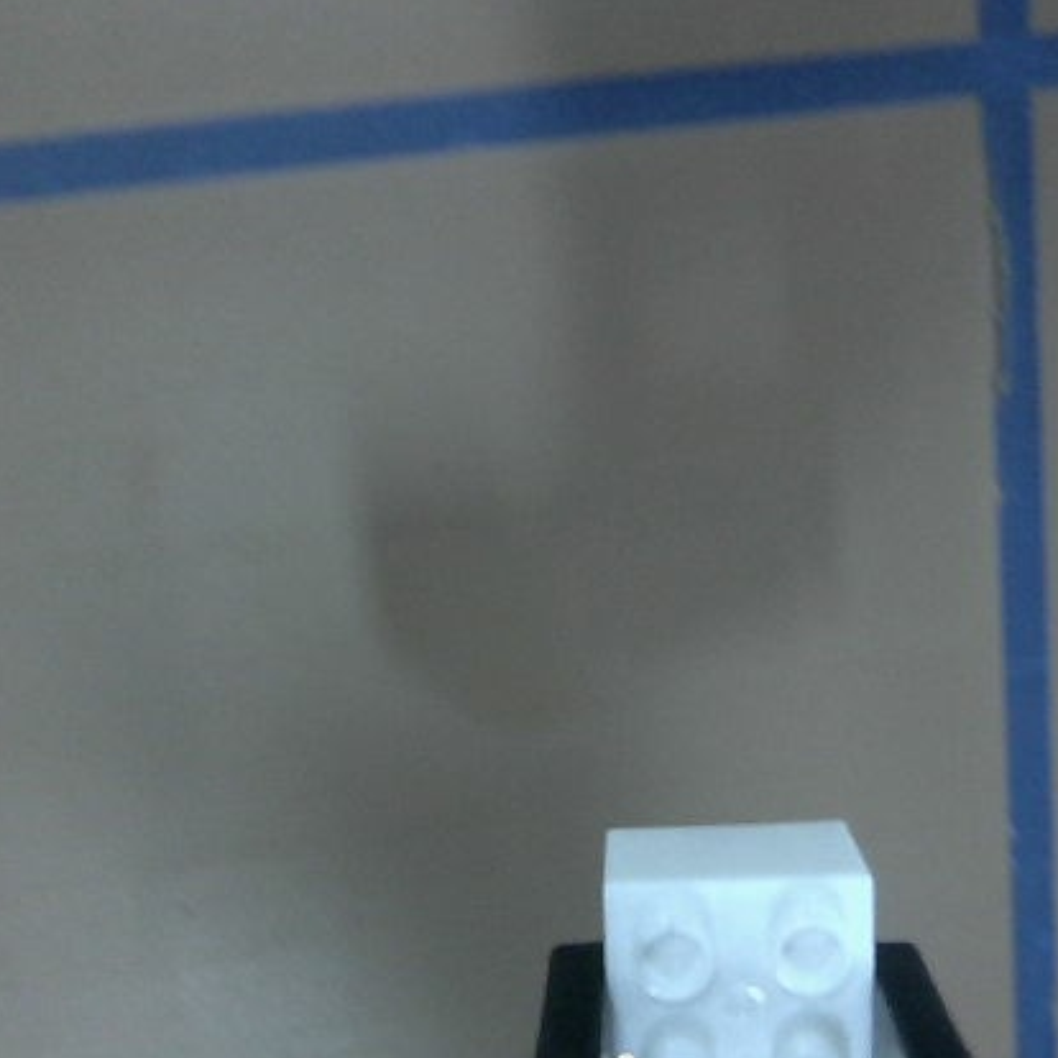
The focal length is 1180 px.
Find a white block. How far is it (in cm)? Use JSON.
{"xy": [739, 926], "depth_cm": 14.3}
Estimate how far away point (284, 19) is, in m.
0.197
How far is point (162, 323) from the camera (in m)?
0.203
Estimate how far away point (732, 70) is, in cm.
20.9
